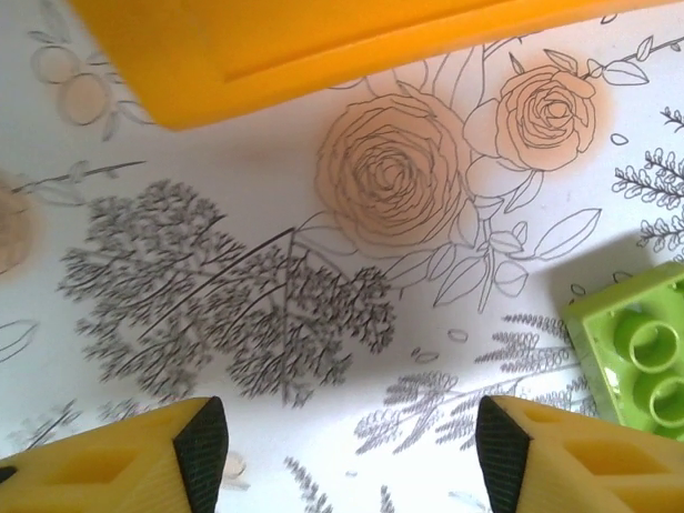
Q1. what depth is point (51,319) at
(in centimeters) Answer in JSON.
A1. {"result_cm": 11.2}

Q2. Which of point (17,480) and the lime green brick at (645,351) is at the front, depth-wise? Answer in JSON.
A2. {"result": "point (17,480)"}

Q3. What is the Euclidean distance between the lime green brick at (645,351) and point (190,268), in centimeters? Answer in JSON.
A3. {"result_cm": 11.9}

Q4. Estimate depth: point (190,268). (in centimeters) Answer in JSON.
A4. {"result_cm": 11.1}

